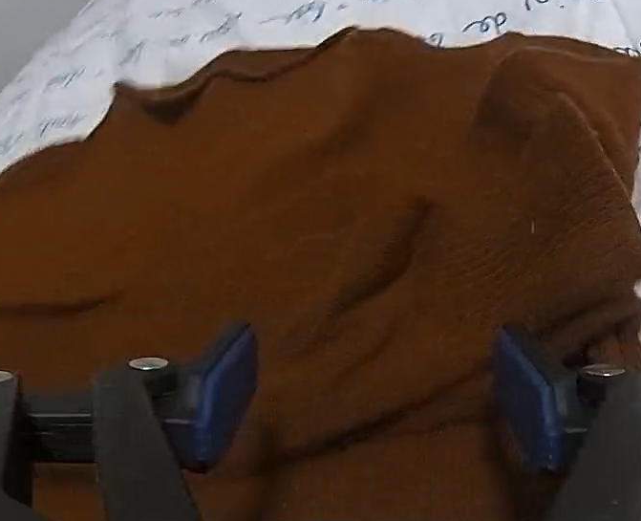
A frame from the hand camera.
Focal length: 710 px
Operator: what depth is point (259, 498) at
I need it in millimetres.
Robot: 197 millimetres
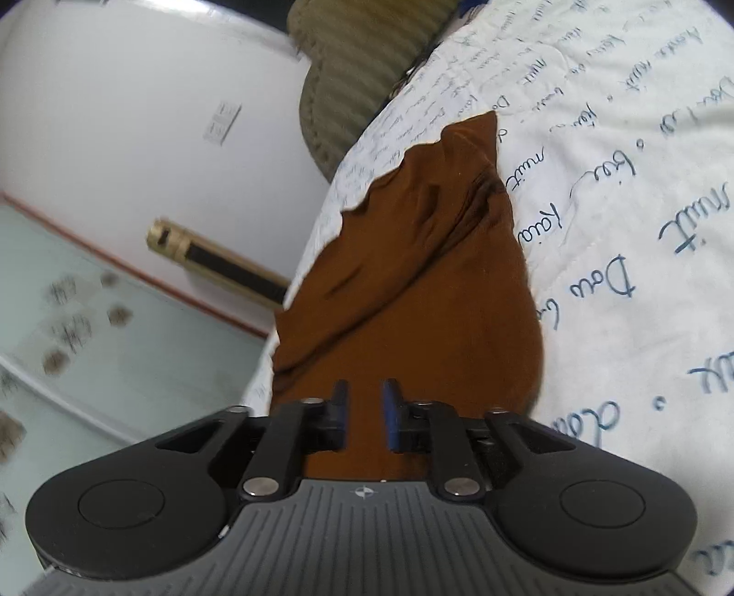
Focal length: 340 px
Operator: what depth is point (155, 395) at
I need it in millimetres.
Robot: 885 millimetres
